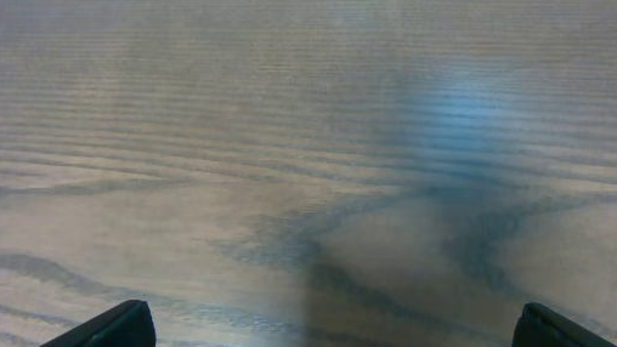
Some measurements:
<question>Work out whether the point at (401, 291) or the point at (165, 223) is the more distant one.</question>
<answer>point at (165, 223)</answer>
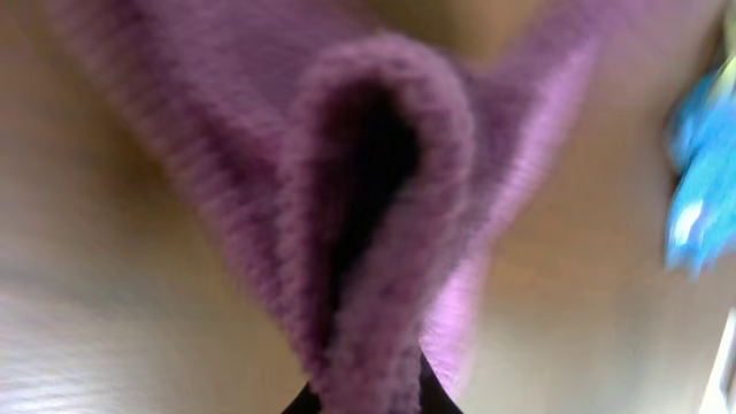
<question>Work out whether the point at (151, 188) or the point at (549, 86) is the more distant one.</question>
<answer>point at (549, 86)</answer>
